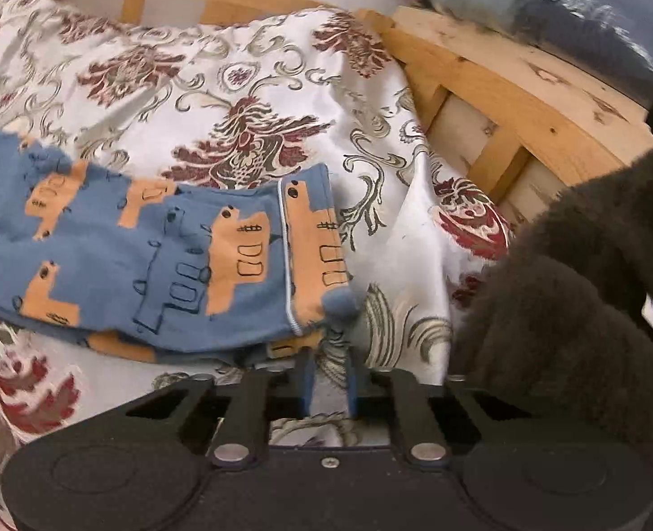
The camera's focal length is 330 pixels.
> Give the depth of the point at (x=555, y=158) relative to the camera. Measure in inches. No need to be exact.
10 in
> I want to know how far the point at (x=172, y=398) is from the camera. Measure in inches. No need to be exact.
3 in
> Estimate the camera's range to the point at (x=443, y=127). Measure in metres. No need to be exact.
0.45 m
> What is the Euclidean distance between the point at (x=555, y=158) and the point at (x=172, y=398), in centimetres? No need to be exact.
35 cm
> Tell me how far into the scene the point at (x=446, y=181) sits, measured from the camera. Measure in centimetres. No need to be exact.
27 cm
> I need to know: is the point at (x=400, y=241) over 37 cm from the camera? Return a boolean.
false
